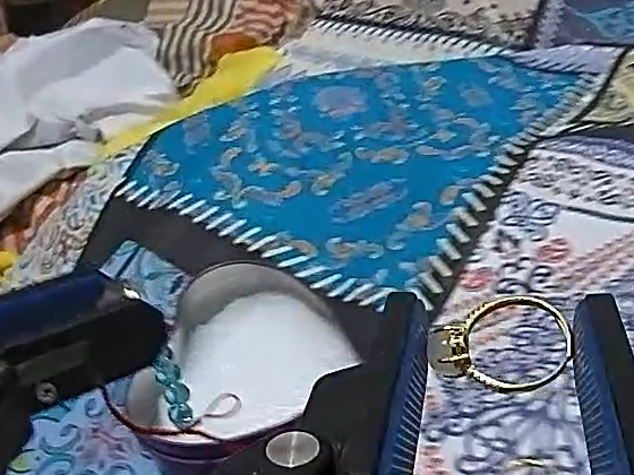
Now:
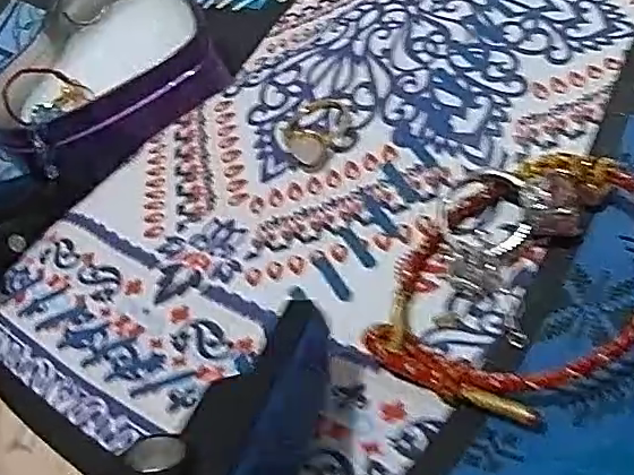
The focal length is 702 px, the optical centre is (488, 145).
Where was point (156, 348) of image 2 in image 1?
out of view
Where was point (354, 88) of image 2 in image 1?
[555, 450]
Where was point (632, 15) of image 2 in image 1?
out of view
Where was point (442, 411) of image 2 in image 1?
out of view
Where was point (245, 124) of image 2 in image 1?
[455, 472]
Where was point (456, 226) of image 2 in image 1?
out of view
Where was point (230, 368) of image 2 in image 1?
out of view
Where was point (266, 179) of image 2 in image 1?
out of view
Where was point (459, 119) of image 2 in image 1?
out of view
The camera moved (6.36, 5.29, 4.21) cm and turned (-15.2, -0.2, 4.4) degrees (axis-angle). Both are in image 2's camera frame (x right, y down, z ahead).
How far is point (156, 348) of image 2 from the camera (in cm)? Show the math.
In image 1: out of view, so can't triangulate
Depth ≈ 13.3 cm
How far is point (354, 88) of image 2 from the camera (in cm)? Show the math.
In image 1: (555, 450)
Lens distortion: too large to triangulate
Depth ≈ 18.5 cm
